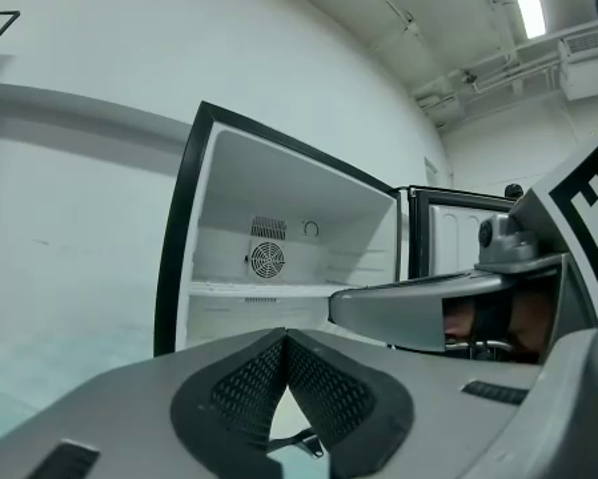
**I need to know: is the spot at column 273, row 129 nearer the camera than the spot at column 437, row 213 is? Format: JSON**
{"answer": true}

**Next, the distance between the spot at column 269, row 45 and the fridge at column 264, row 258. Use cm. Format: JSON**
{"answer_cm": 112.2}

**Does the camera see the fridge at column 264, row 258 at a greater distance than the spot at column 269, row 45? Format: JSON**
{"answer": false}

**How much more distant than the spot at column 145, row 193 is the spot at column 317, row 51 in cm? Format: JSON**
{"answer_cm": 39.0}

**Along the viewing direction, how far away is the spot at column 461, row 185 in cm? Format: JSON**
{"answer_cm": 209.8}

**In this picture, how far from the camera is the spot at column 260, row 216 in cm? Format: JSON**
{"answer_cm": 44.4}

